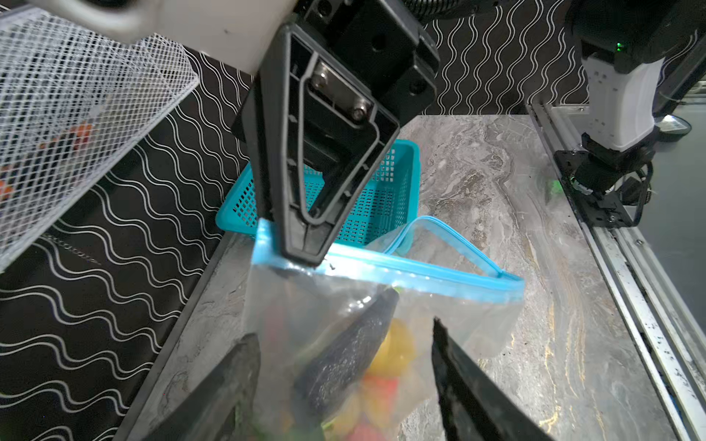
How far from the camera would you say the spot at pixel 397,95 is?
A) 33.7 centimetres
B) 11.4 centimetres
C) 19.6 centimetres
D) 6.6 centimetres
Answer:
B
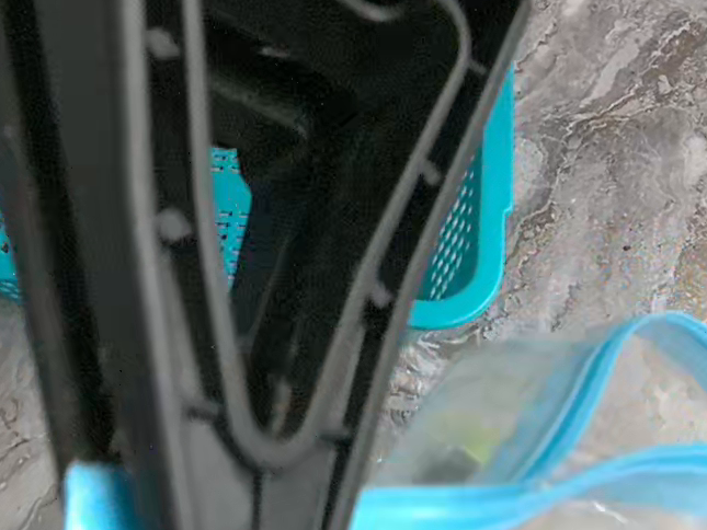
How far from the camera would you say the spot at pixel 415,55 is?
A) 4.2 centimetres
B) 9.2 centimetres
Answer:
B
